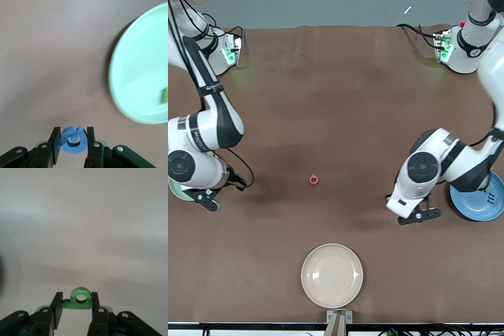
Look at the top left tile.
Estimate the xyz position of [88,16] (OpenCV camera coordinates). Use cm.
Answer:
(0.7, -10.0, 20.2)

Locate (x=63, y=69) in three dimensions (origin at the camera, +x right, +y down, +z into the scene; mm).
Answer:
(-34, -24, 219)

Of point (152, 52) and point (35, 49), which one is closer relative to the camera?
point (35, 49)

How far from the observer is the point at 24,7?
0.185 metres

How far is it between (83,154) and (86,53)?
20.6 cm

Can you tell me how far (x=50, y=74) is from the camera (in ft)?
0.717

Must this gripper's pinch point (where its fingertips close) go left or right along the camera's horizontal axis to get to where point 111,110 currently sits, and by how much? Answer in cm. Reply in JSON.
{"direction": "right", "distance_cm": 6.4}

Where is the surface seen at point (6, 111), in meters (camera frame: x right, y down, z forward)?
(-0.132, 0.046, 0.225)

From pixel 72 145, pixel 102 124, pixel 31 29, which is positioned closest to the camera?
pixel 72 145

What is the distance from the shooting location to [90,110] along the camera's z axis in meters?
0.250

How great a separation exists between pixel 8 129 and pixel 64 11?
0.218 m

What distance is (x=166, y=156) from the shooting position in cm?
31.9

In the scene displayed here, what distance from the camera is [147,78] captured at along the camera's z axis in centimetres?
24.6

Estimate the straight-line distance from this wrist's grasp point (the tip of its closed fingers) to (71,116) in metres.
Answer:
0.085

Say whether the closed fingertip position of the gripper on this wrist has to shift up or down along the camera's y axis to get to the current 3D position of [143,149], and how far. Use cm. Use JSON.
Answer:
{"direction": "down", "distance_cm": 8.7}

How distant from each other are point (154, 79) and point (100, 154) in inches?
7.76

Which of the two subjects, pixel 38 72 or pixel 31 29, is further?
pixel 38 72

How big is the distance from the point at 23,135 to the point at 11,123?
0.032 m

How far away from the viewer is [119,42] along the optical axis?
0.641 ft

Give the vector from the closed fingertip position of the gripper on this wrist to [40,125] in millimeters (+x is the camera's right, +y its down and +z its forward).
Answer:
(-66, 15, 80)

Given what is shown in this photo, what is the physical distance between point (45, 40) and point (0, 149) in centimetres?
21.6

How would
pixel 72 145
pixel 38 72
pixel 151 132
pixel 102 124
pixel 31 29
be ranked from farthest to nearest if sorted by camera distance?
pixel 151 132
pixel 102 124
pixel 38 72
pixel 31 29
pixel 72 145

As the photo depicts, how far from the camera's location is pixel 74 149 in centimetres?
15.2

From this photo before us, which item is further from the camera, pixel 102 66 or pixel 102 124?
pixel 102 124

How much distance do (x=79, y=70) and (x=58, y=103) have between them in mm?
69

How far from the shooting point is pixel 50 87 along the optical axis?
0.739 ft

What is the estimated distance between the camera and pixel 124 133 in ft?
0.913
